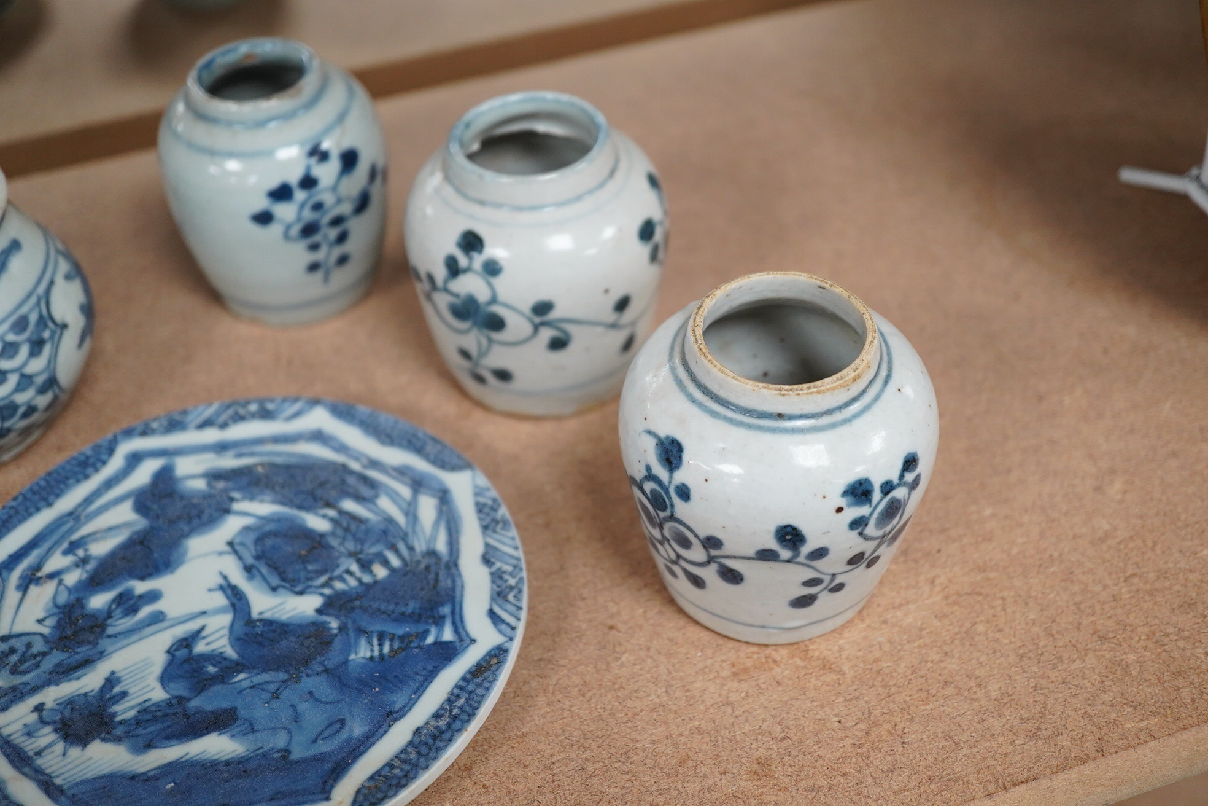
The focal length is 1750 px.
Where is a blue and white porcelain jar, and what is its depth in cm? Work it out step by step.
Pixel: (776, 453)
Edge pixels: (761, 642), (790, 272)
Size in pixels = √((790 - 761)² + (642 - 272)²) = 371 px
Physical size ≈ 8.5 cm
Depth = focal length · physical size / size in pixels = 1750 · 8.5 / 371 = 40.1 cm
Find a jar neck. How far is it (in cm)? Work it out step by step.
Pixel: (781, 344)
Edge pixels: (684, 342), (879, 347)
Size in pixels = √((879 - 684)² + (347 - 342)²) = 195 px
Physical size ≈ 4.7 cm
Depth = focal length · physical size / size in pixels = 1750 · 4.7 / 195 = 42.2 cm
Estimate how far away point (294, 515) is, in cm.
46.8
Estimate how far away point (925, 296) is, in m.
0.544
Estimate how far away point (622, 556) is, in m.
0.470
